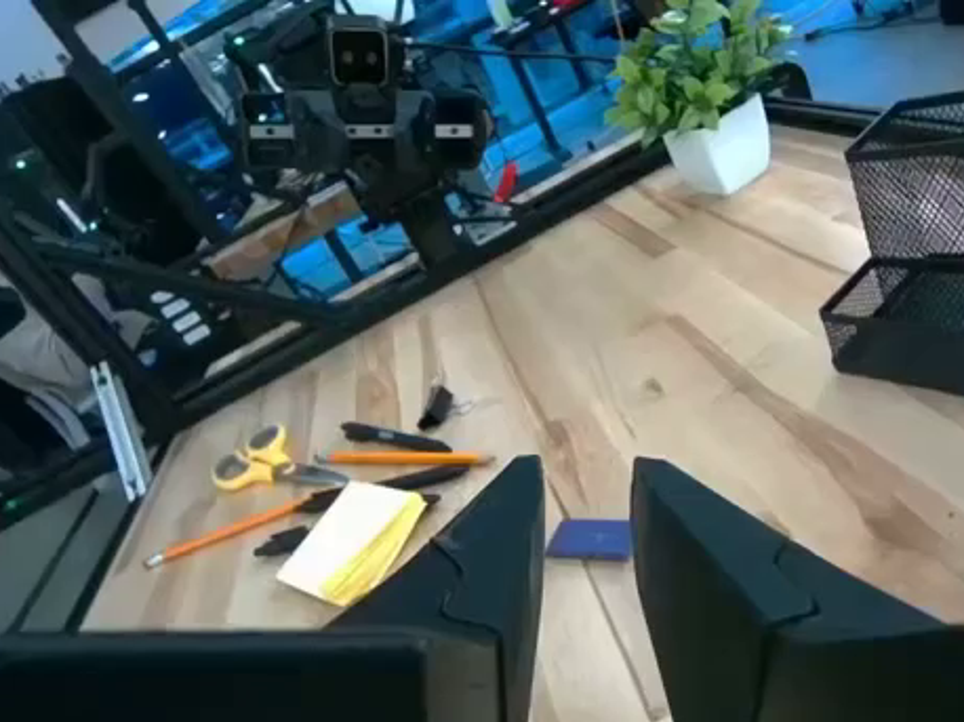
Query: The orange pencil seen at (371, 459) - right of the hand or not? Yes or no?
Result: No
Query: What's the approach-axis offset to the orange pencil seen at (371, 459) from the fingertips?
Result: Approximately 0.349m
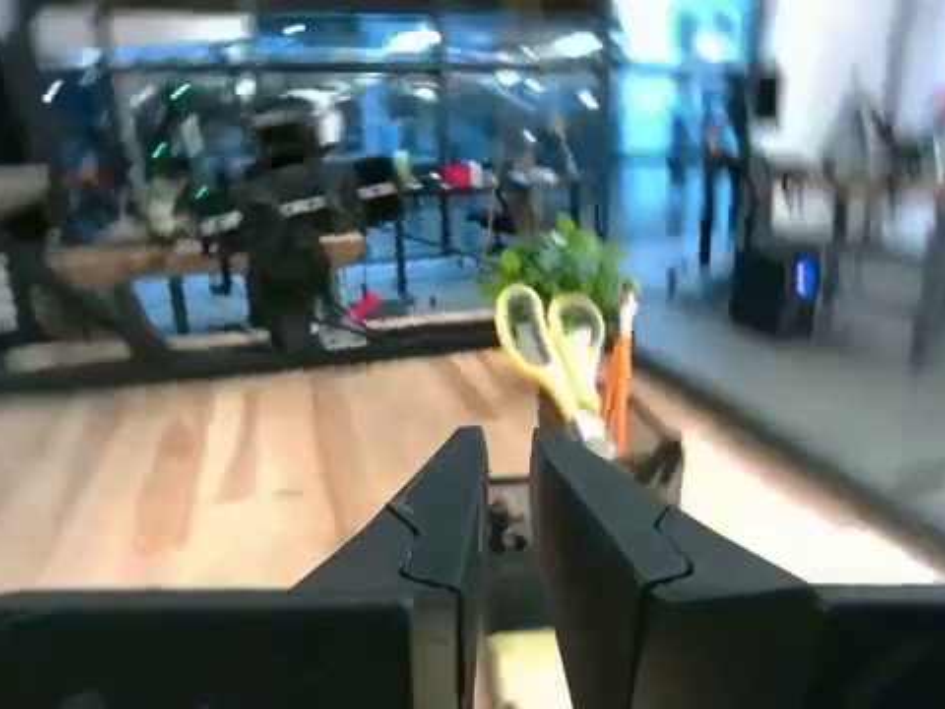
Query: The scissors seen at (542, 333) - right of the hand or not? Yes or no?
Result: Yes
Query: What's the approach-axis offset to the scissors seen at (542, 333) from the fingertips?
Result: Approximately 0.280m
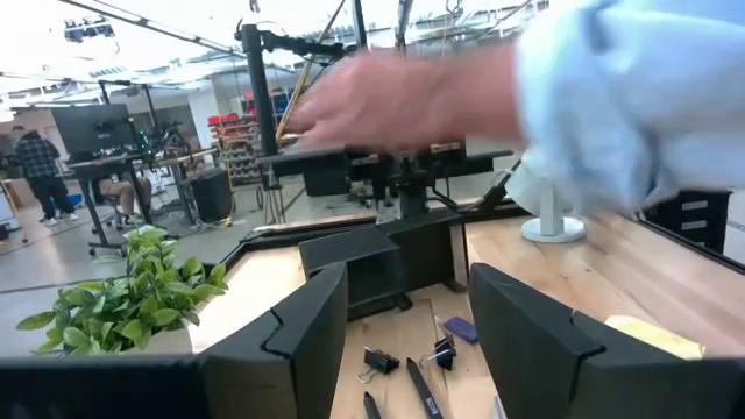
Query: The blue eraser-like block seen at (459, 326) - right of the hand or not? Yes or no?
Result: Yes
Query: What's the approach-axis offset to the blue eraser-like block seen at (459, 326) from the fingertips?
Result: Approximately 0.265m
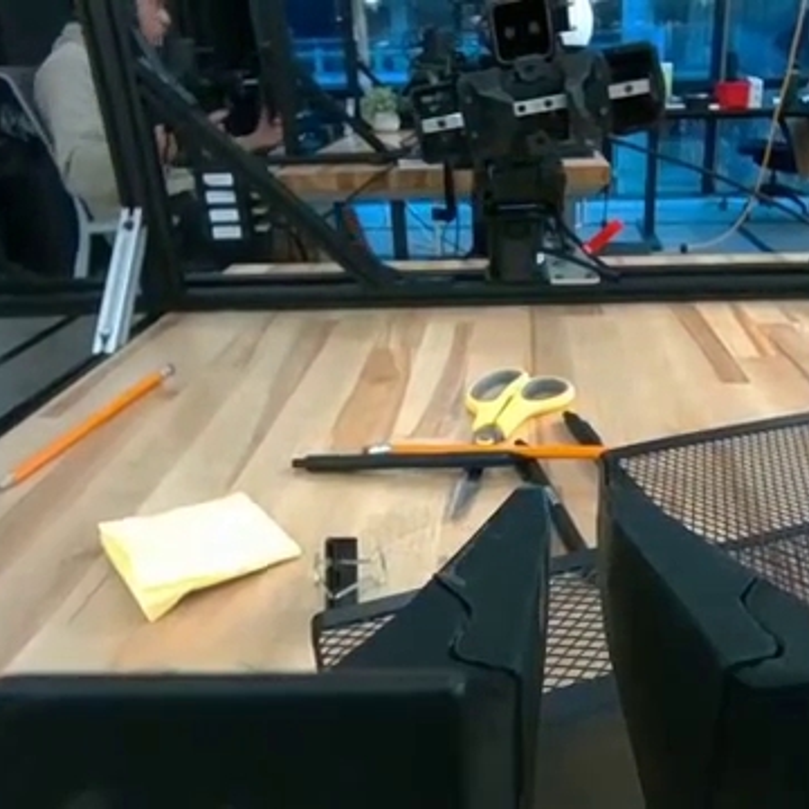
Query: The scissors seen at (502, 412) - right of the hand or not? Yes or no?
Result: No
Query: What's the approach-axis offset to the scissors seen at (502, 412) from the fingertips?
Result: Approximately 0.349m
